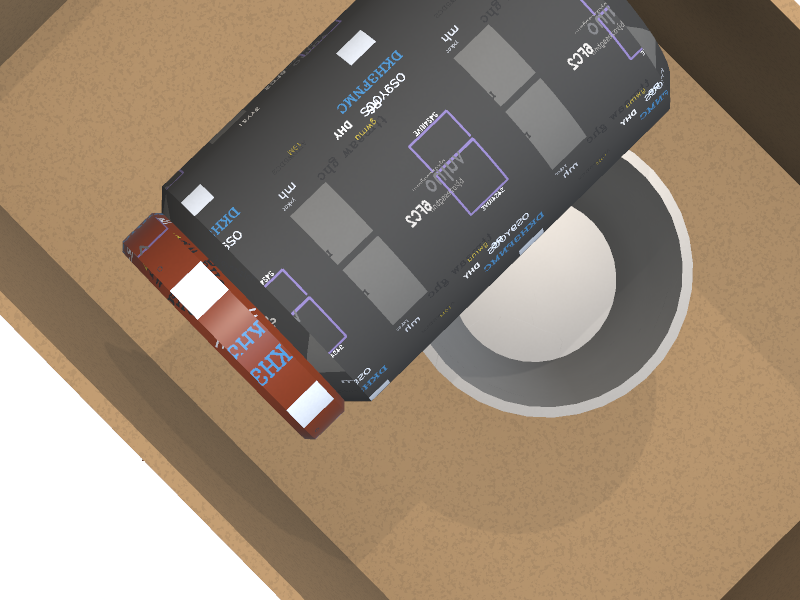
Input: Along the viewing direction, how far away is point (209, 47)?
Output: 73.9 cm
Input: Does the jar near (393, 184) or point (703, 108) sit farther from the camera?
Output: Point (703, 108)
Input: Depth estimate for point (602, 40), please.
Output: 57.8 cm
Input: i need the depth for point (224, 506)
Output: 58.7 cm
Input: Guess how far point (622, 525) is from the lens.
Output: 73.3 cm
